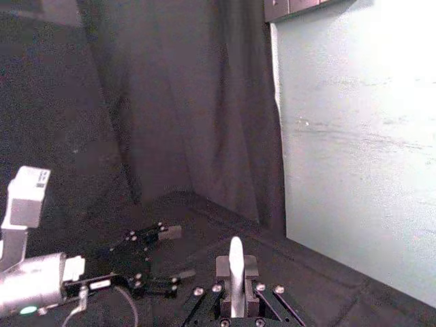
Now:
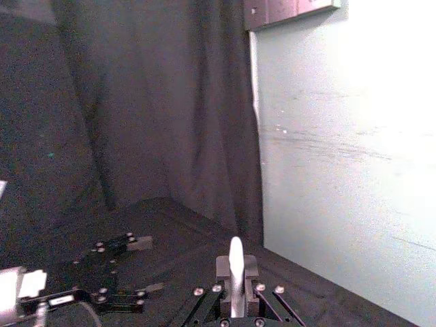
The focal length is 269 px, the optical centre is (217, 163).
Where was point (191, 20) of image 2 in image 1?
[211, 14]
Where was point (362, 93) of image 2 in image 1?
[389, 81]
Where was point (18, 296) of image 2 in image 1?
[61, 279]
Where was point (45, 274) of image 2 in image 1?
[83, 259]
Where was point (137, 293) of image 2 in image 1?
[171, 280]
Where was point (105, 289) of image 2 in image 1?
[140, 275]
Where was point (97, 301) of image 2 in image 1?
[133, 286]
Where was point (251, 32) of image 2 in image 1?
[272, 23]
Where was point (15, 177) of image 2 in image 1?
hidden
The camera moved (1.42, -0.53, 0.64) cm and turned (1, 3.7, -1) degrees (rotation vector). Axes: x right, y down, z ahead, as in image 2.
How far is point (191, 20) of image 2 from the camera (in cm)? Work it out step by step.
Match in image 1: (211, 14)
Lens distortion: small
Corrected for the turn = (211, 14) rotated by (-1, -3.7, 1) degrees = (196, 19)
Disparity in x = 196 - 191 = 5 px, too small to triangulate
Depth ≈ 74.4 cm
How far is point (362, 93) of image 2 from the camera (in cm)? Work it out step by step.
Match in image 1: (389, 81)
Lens distortion: small
Corrected for the turn = (389, 81) rotated by (-1, -3.7, 1) degrees = (366, 92)
Disparity in x = 366 - 362 = 4 px, too small to triangulate
Depth ≈ 61.4 cm
